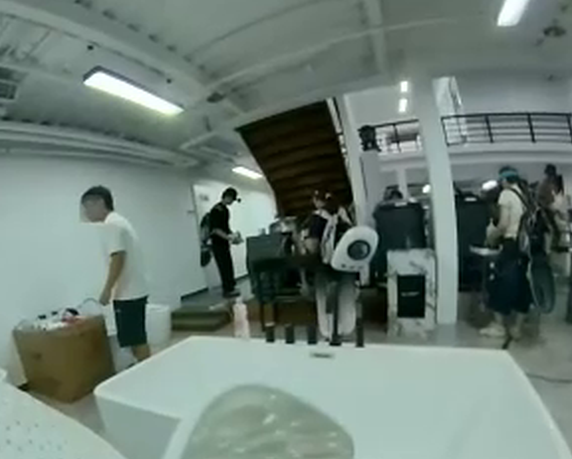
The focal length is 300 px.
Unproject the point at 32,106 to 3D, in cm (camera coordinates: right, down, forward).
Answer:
(-235.7, -148.8, 241.2)

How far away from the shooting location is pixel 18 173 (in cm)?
244.6

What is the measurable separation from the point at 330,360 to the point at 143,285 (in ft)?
5.133

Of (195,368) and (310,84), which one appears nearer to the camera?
(195,368)

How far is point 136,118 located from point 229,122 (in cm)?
121.8

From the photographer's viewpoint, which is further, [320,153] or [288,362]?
[320,153]

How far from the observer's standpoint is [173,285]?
4.638 meters

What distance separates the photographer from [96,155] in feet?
11.223

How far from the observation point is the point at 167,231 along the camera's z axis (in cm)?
470.5

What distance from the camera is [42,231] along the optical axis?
8.511 ft

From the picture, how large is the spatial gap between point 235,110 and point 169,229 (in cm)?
212.9

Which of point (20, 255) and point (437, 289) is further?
point (437, 289)

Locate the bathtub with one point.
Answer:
(364,422)

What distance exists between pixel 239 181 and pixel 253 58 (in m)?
4.025

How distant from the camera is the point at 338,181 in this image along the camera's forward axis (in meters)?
5.100

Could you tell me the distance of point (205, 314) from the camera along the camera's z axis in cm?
396.8

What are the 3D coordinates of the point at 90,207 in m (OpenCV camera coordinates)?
(-1.420, -0.251, 1.987)

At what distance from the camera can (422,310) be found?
120.32 inches
